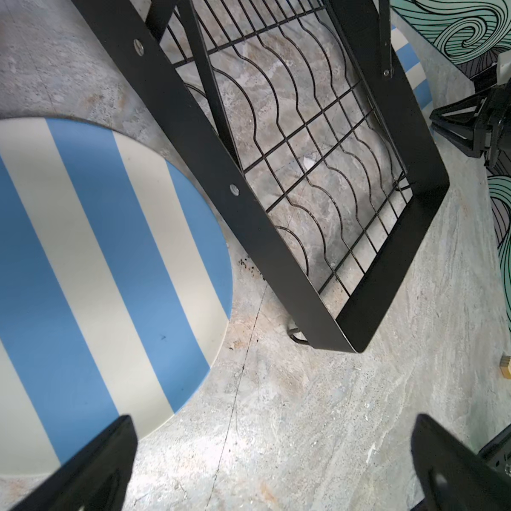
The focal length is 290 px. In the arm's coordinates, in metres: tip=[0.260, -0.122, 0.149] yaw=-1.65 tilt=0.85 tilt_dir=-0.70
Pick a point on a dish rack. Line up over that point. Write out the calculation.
Dish rack: at (272, 87)
Where the gripper would land: (164, 371)
Offset right in the image ~ 0.079 m
Offset up in the image ~ 0.240 m
Image right, in the arm's axes = (cos(yaw), sin(yaw)) = (cos(-1.65), sin(-1.65)) = (-0.079, -0.997)
Image up, in the arm's axes = (-sin(yaw), cos(yaw)) = (0.997, -0.079)
Move = offset right * image right + offset up * image up = 0.079 * (-0.079, -0.997) + 0.240 * (0.997, -0.079) = (0.233, -0.098) m
Target = tip + move = (0.260, -0.122) + (0.233, -0.098) = (0.493, -0.220) m
Length of the move = sqrt(0.233**2 + (-0.098)**2) = 0.253 m
Already lined up (within 0.02 m)? 0.253 >= 0.02, so no
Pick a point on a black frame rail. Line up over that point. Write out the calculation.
Black frame rail: at (204, 142)
Where the gripper would land: (164, 371)
Offset right in the image ~ 0.002 m
Offset up in the image ~ 0.140 m
Image right, in the arm's axes = (cos(yaw), sin(yaw)) = (cos(-1.65), sin(-1.65)) = (-0.079, -0.997)
Image up, in the arm's axes = (-sin(yaw), cos(yaw)) = (0.997, -0.079)
Move = offset right * image right + offset up * image up = 0.002 * (-0.079, -0.997) + 0.140 * (0.997, -0.079) = (0.139, -0.013) m
Target = tip + move = (0.260, -0.122) + (0.139, -0.013) = (0.399, -0.135) m
Length of the move = sqrt(0.139**2 + (-0.013)**2) = 0.140 m
Already lined up (within 0.02 m)? 0.140 >= 0.02, so no
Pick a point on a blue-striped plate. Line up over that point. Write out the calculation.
Blue-striped plate: at (50, 261)
Where the gripper would land: (164, 371)
Offset right in the image ~ -0.072 m
Offset up in the image ~ 0.066 m
Image right, in the arm's axes = (cos(yaw), sin(yaw)) = (cos(-1.65), sin(-1.65)) = (-0.079, -0.997)
Image up, in the arm's axes = (-sin(yaw), cos(yaw)) = (0.997, -0.079)
Move = offset right * image right + offset up * image up = -0.072 * (-0.079, -0.997) + 0.066 * (0.997, -0.079) = (0.071, 0.067) m
Target = tip + move = (0.260, -0.122) + (0.071, 0.067) = (0.331, -0.055) m
Length of the move = sqrt(0.071**2 + 0.067**2) = 0.098 m
Already lined up (within 0.02 m)? 0.098 >= 0.02, so no
